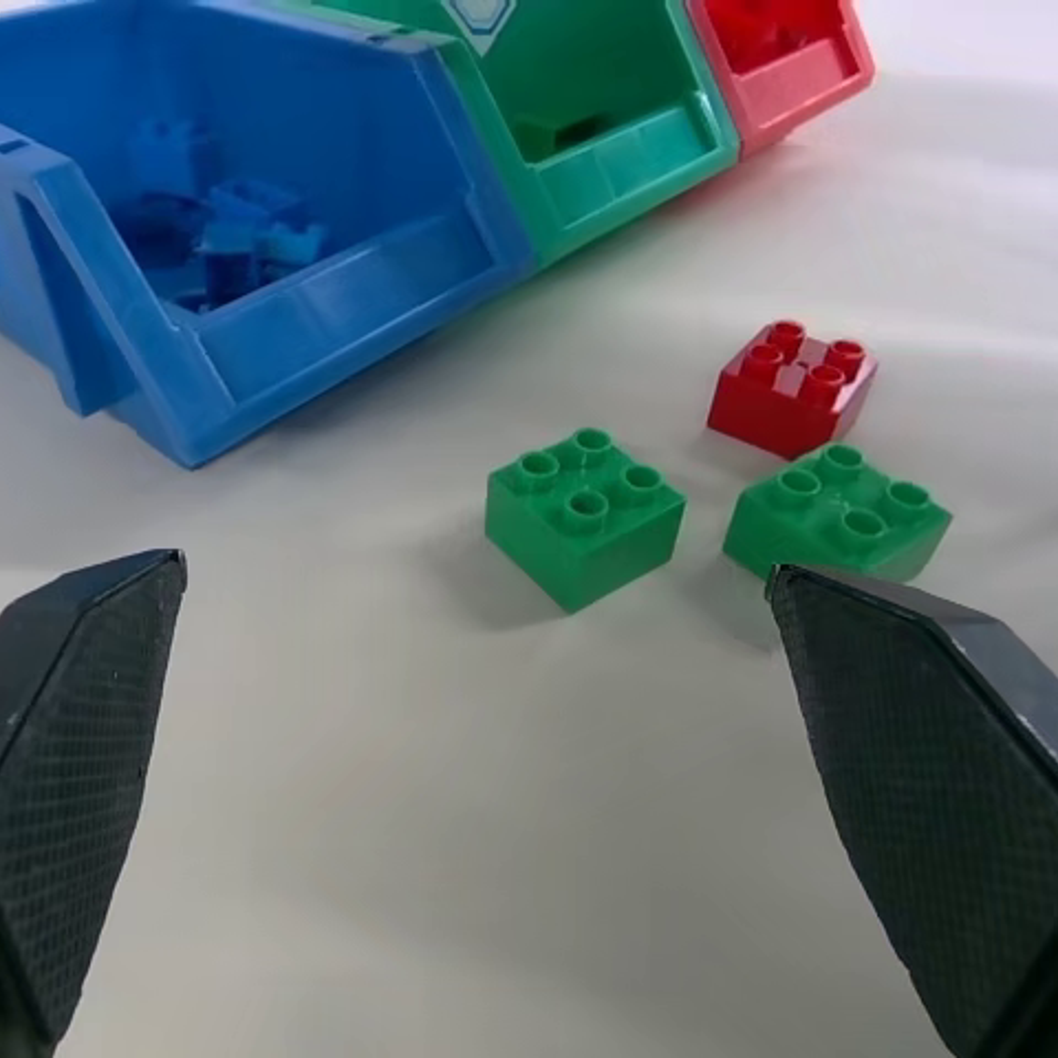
Query: Is the red block located at (794, 391) more than 2 cm wide, edge to edge?
Options: No | Yes
Result: Yes
Query: Could you tell me whether the green block located at (583, 516) would fit into a gap 1.6 cm wide?
Options: Yes | No
Result: No
Query: What's the distance from my viewpoint to the green block located at (583, 516)?
Options: 31.7 cm | 11.1 cm | 18.8 cm | 6.6 cm
Result: 18.8 cm
